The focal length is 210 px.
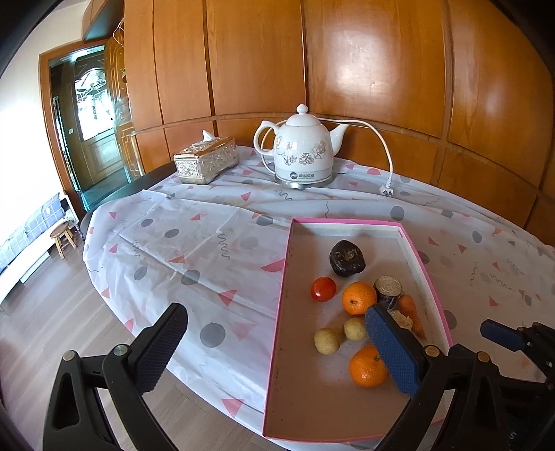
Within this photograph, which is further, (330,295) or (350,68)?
(350,68)

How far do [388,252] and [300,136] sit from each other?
30.7cm

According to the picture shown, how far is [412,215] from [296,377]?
1.213 feet

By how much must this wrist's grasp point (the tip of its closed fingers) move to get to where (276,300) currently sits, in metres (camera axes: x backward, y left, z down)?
(-0.122, -0.001, 0.037)

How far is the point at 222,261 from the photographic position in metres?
0.316

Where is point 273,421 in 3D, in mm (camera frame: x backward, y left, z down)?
(-141, 2, 161)

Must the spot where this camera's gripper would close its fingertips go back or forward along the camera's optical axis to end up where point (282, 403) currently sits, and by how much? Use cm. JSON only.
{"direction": "forward", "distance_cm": 2.5}

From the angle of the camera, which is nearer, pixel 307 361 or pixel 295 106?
pixel 307 361

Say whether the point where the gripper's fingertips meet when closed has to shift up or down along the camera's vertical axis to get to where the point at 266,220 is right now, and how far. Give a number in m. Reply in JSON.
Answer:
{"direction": "up", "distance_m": 0.074}

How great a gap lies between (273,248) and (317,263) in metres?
0.076

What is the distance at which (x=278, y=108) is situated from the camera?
0.568 m

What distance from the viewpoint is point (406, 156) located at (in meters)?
0.459

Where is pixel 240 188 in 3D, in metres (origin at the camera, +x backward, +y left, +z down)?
(-0.495, 0.085, -0.127)

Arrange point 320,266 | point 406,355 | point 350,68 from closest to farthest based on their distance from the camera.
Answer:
1. point 406,355
2. point 320,266
3. point 350,68

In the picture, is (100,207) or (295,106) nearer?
(100,207)

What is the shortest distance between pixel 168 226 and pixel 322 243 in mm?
313

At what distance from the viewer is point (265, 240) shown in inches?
13.80

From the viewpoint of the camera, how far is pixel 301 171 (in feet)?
1.540

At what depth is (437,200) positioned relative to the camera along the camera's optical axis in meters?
0.422

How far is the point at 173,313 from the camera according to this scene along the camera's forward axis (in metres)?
0.092

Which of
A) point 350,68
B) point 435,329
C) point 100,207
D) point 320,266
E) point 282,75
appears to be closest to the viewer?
point 435,329

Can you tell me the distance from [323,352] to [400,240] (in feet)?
0.759

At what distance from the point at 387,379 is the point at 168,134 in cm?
116.5

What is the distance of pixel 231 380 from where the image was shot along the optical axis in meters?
0.185

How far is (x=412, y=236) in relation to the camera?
13.11 inches

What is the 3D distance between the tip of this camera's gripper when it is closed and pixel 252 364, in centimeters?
11.3

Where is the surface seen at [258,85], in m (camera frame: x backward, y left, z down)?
(-0.540, 0.054, -0.492)
